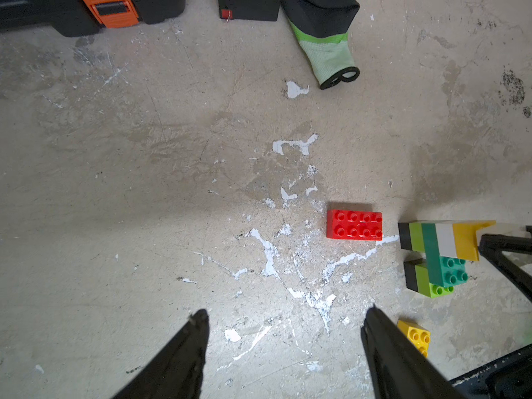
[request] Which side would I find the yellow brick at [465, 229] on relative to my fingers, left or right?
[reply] Right.
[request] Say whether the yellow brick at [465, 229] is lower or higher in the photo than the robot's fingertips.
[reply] Higher.
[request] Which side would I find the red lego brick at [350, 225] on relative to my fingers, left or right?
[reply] Right.
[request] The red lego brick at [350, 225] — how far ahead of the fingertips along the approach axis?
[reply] Around 15.4cm.
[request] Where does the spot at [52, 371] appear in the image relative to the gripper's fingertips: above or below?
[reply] Below.
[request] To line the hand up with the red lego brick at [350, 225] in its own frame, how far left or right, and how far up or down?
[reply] 6.9cm right, then 5.8cm down.
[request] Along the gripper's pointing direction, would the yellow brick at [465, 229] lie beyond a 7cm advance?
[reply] Yep.
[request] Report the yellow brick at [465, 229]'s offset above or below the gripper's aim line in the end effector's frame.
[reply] 3.2cm down.
